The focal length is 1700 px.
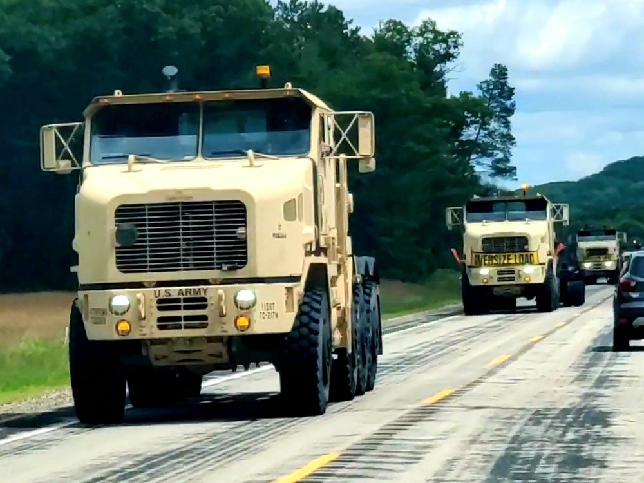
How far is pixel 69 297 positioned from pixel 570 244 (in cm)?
2340

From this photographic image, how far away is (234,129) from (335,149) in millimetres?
1145

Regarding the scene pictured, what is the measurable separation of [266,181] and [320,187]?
3.66ft

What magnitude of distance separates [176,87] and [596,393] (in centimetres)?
627

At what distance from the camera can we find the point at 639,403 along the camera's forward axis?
59.0ft

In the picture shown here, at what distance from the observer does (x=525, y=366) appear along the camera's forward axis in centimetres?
2438

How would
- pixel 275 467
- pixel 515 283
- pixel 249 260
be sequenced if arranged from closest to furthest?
pixel 275 467 < pixel 249 260 < pixel 515 283

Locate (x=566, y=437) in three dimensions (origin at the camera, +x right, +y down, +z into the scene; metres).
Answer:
(2.10, 1.69, 14.62)

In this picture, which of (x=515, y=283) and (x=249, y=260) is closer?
(x=249, y=260)

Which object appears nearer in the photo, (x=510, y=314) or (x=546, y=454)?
(x=546, y=454)

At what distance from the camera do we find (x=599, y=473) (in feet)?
40.0

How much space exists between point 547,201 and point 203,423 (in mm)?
29731

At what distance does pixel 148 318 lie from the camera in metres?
16.5

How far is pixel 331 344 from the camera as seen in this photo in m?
17.7

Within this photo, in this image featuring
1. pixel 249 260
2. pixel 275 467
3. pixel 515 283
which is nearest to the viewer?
pixel 275 467

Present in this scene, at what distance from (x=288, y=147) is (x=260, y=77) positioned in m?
1.46

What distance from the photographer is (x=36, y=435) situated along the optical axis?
53.0 feet

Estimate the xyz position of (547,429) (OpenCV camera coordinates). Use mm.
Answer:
(2028, 1692, 15312)

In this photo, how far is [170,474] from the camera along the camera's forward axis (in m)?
12.5

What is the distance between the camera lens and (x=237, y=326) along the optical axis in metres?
16.4

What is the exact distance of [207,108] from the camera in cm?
1784

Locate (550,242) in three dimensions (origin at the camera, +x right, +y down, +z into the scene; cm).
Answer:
(613, 3, 4553)

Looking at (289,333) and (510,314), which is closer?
(289,333)
